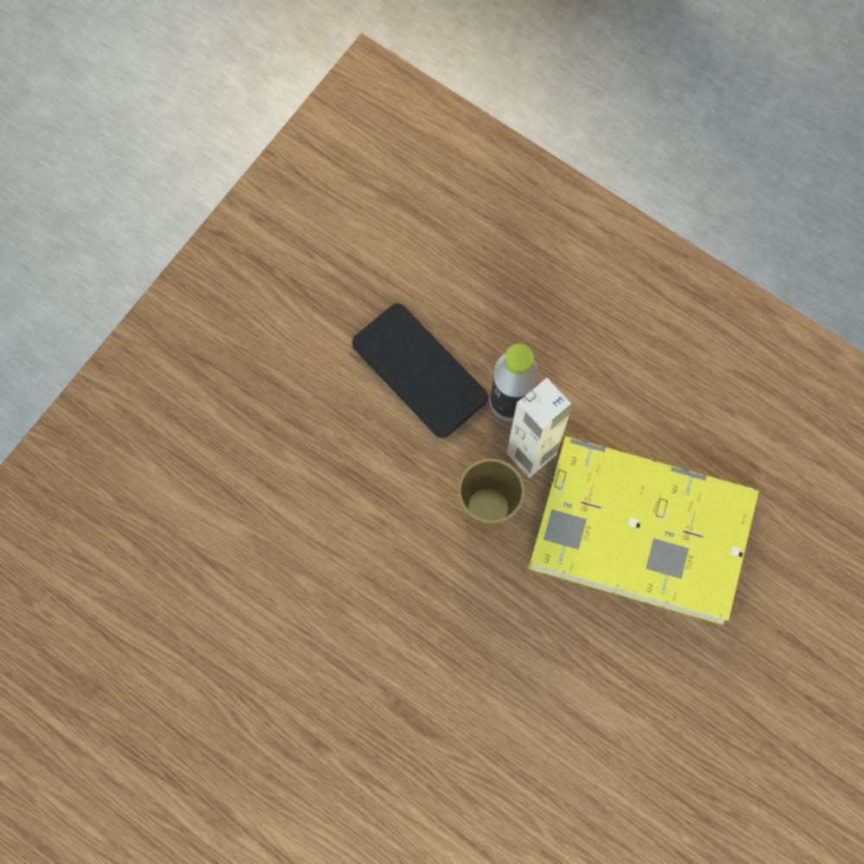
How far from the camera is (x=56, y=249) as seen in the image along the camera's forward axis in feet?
8.795

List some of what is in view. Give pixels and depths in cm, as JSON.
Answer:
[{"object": "book", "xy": [644, 530], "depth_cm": 163.3}, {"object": "phone", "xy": [420, 371], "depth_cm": 170.6}]

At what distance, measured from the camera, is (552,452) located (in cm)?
165.2

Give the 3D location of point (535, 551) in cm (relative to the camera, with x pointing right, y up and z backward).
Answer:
(11.2, -13.0, -162.5)

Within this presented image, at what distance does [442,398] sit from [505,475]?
129 mm

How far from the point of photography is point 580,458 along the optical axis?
1.657 meters

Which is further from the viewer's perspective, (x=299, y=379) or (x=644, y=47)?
(x=644, y=47)

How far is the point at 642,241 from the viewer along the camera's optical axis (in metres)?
1.766

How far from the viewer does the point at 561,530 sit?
1.632 m

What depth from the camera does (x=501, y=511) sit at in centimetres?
166.3

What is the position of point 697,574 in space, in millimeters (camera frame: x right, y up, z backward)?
(288, -154, -1620)

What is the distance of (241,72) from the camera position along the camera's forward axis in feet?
9.156

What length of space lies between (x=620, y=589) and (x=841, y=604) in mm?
247

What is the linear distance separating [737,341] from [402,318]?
1.275 ft

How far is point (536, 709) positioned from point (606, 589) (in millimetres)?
153

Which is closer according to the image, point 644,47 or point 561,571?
point 561,571

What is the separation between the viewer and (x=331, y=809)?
1569 mm
